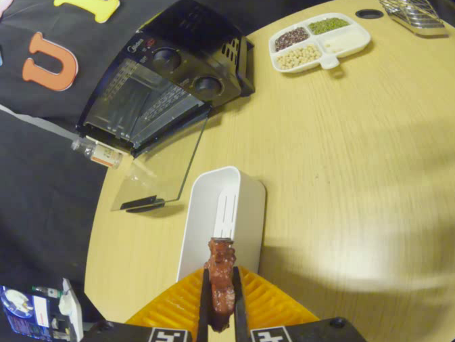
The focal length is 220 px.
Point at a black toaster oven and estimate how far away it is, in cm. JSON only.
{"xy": [182, 66], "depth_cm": 23.9}
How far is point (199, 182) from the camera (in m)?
0.243
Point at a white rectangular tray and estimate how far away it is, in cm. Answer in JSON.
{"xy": [244, 201], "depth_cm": 19.6}
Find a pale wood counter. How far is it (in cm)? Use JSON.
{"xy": [392, 160], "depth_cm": 14.3}
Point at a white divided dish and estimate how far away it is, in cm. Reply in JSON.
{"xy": [322, 40], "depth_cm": 22.8}
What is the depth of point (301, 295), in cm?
15.1
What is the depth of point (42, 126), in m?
0.792
